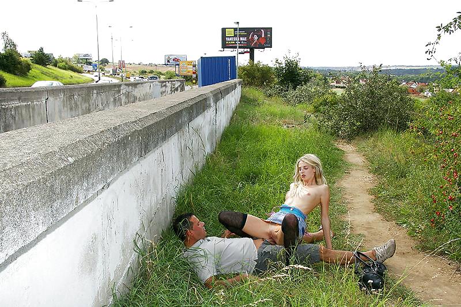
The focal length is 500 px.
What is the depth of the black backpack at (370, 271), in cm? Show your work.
Edges: (369, 257), (369, 292)
Actual span: about 27.8 cm
Span in pixels = 292 - 257 = 35 px
Depth = focal length * actual span / span in pixels = 500 * 27.8 / 35 = 397.1 cm
